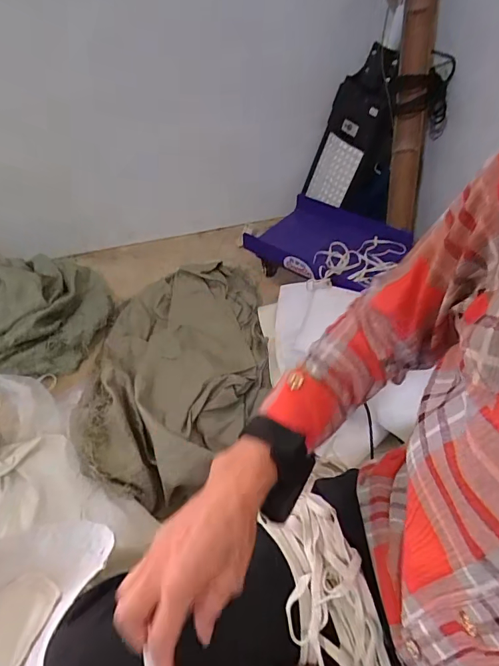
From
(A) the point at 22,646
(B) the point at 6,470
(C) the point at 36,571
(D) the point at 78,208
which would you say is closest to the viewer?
(A) the point at 22,646

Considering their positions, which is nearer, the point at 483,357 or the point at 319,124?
the point at 483,357

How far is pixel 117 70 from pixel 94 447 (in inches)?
27.17

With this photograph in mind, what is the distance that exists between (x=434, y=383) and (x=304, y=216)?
1168 millimetres

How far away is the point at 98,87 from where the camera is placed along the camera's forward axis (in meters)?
0.859

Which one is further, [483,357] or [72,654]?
[72,654]

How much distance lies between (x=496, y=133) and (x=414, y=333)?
4.519 ft

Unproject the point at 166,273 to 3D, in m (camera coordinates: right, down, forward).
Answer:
(-0.280, -0.201, 1.444)

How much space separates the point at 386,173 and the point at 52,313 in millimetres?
1037

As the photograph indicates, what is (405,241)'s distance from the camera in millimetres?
1304

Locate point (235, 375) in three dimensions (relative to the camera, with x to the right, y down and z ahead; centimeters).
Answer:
(-3.2, 9.5, 94.5)

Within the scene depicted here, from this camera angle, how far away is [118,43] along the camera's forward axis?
0.642 meters

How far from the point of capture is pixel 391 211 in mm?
1345

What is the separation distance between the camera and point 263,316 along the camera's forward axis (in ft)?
3.826

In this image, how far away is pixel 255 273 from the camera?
1.346 metres

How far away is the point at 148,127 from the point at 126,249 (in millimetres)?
461

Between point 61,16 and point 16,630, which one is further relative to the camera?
point 61,16

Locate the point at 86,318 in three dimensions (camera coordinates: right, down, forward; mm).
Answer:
(-422, -39, 1108)

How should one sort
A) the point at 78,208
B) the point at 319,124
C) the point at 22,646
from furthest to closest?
the point at 319,124
the point at 78,208
the point at 22,646

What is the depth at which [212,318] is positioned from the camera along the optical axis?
1121 millimetres

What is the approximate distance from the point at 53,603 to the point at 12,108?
1.070 meters

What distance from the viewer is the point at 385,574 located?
0.345 meters

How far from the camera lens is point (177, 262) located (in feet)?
4.746
